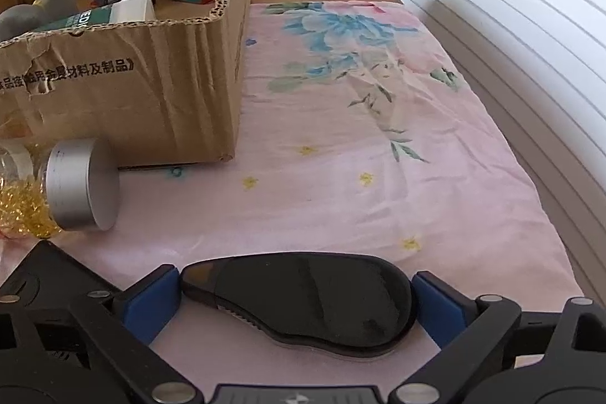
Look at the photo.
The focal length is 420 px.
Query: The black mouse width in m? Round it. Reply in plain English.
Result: Approximately 0.03 m.
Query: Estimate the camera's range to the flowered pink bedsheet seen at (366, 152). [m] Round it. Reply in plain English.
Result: 0.19 m.
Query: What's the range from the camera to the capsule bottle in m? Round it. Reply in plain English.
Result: I'd say 0.14 m.
